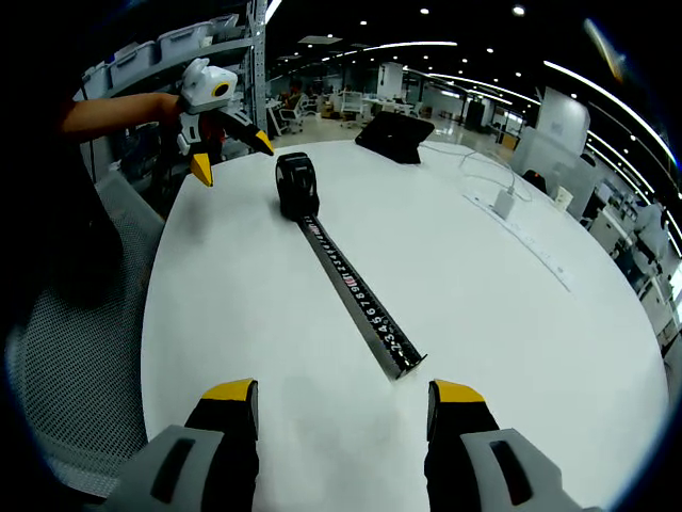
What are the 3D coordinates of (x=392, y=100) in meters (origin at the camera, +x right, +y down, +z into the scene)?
(1.140, -3.926, 4.017)

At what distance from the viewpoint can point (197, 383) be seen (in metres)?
0.147

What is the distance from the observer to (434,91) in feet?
12.695

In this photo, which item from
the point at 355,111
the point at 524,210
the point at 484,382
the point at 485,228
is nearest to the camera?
the point at 484,382

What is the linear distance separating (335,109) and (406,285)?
5354 millimetres

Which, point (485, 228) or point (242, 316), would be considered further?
point (485, 228)

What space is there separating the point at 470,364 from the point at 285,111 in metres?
4.695

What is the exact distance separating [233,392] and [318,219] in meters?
0.254

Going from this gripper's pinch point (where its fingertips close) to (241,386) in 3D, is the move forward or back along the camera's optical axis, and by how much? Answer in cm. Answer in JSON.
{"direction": "back", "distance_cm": 3.8}

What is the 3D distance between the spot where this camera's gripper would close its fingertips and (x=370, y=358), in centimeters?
5.7

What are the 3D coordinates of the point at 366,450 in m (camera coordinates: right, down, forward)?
(0.017, 0.130, 0.126)

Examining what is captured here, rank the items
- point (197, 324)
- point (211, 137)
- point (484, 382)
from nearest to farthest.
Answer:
point (484, 382)
point (197, 324)
point (211, 137)

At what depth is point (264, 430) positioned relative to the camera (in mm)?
131

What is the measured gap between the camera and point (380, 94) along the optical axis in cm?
418.1

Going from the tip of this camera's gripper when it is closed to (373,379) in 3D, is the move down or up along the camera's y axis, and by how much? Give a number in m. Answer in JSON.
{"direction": "down", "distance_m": 0.025}

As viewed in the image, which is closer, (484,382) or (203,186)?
(484,382)

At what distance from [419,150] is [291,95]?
15.477ft

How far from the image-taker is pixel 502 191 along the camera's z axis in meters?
0.353

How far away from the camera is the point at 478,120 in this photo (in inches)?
154.33

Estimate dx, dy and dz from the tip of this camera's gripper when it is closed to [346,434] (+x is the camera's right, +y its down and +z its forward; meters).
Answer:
(-0.001, 0.057, 0.009)

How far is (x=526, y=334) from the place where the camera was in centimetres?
19.1

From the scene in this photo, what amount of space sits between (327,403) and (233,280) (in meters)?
0.163

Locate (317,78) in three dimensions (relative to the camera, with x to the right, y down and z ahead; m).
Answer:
(-0.661, -4.898, 4.146)

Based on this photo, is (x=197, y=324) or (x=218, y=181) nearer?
(x=197, y=324)

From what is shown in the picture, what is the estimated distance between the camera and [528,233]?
34.1 centimetres

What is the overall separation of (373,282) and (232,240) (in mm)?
194

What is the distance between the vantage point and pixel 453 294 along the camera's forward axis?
229 millimetres
